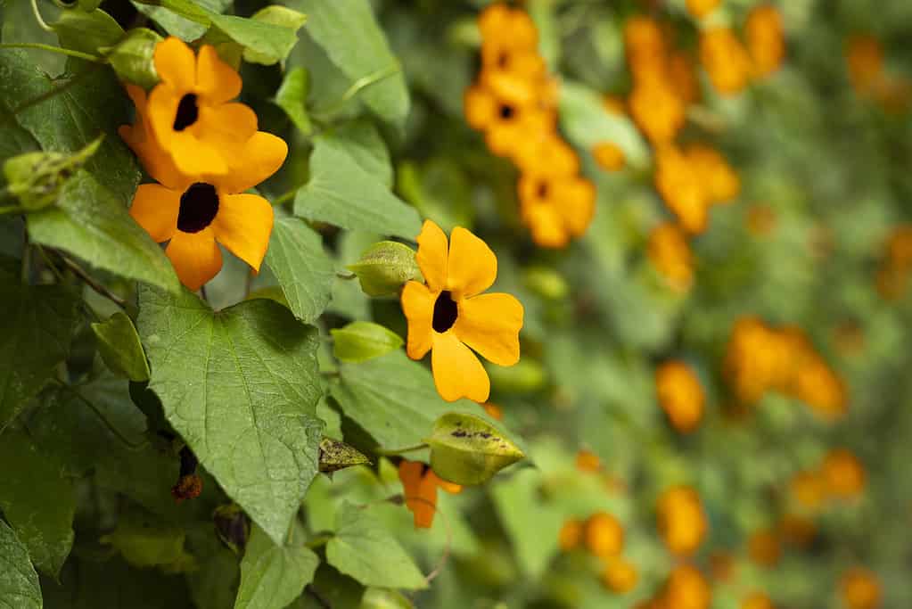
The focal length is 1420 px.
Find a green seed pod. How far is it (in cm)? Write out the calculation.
Location: (386, 268)
Edges: (357, 276), (414, 260)
Size in pixels = sqrt((414 - 357)**2 + (276 - 260)**2) = 59 px
True size ~ 1.4 cm
Depth = focal length * true size / size in pixels = 1420 * 1.4 / 59 = 33.7 cm
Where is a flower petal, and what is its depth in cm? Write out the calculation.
Location: (419, 318)
Edges: (415, 281), (420, 358)
Size in pixels = sqrt((420 - 415)**2 + (358 - 281)**2) = 77 px
True size ~ 1.7 cm
Depth = focal length * true size / size in pixels = 1420 * 1.7 / 77 = 31.4 cm
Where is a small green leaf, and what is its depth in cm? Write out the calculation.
Location: (102, 234)
Edges: (46, 208), (180, 284)
Size in pixels = sqrt((180 - 46)**2 + (284 - 208)**2) = 154 px
True size ~ 3.0 cm
Depth = focal length * true size / size in pixels = 1420 * 3.0 / 154 = 27.7 cm
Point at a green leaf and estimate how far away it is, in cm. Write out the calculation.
Location: (239, 397)
Edges: (184, 291), (298, 508)
Size in pixels = sqrt((298 - 184)**2 + (508 - 291)**2) = 245 px
True size ~ 5.1 cm
Depth = focal length * true size / size in pixels = 1420 * 5.1 / 245 = 29.6 cm
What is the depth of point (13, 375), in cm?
30.5
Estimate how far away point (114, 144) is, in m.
0.301
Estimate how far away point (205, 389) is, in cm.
29.3
